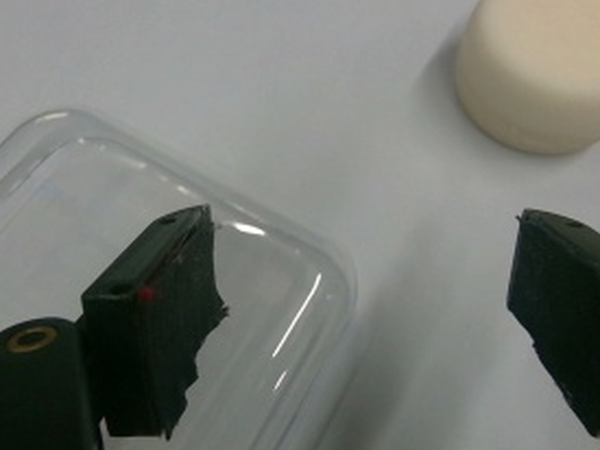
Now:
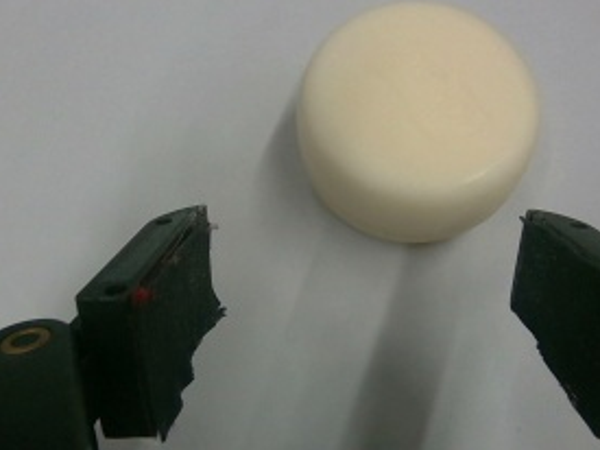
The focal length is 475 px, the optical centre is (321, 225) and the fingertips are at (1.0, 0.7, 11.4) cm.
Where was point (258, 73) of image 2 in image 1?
[423, 13]
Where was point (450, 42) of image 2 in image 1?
out of view
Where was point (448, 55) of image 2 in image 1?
[595, 3]
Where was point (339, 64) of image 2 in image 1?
out of view
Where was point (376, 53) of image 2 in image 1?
out of view
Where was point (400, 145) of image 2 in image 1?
[552, 54]
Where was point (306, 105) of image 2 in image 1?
[483, 16]
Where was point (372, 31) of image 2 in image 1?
out of view
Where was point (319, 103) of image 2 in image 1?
[494, 16]
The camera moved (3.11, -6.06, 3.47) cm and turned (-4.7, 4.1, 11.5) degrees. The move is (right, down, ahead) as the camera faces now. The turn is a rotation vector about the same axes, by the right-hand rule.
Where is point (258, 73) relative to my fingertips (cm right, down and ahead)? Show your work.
Same point in image 1: (423, 13)
Lens distortion: small
Without the rotation = (423, 13) rotated by (4.7, -4.1, -11.5) degrees = (342, -47)
Shift in y = -47 - 73 = -120 px
Pixels from centre = -47 - 225 = -272 px
Depth = (focal length × move down - pixels from centre × move ahead) / shift = (475 × (-6.06) - (-272) × 3.47) / (-120) = (-2878.5 - (-943.84)) / (-120) = -1934.66 / (-120) = 16.1 cm
Right of the camera = (x - centre x) × depth / focal length = (258 - 321) × 16.1 / 475 = -2.1 cm
Down from the camera = (y - centre y) × depth / focal length = (73 - 225) × 16.1 / 475 = -5.2 cm
From the fingertips = (right, down, depth) - fingertips = (-2.1, -5.2, 16.1) - (1.0, 0.7, 11.4) = (-3.1, -5.9, 4.7) cm
Between the fingers? no
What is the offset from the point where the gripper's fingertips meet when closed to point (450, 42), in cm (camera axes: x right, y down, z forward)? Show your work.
Same point in image 1: out of view, so can't triangulate
Estimated depth ≈ 12.7 cm
Right of the camera = (x - centre x) × depth / focal length = (450 - 321) × 12.7 / 475 = 3.4 cm
Down from the camera = (y - centre y) × depth / focal length = (42 - 225) × 12.7 / 475 = -4.9 cm
From the fingertips = (right, down, depth) - fingertips = (3.4, -4.9, 12.7) - (1.0, 0.7, 11.4) = (2.4, -5.6, 1.3) cm
Between the fingers? no
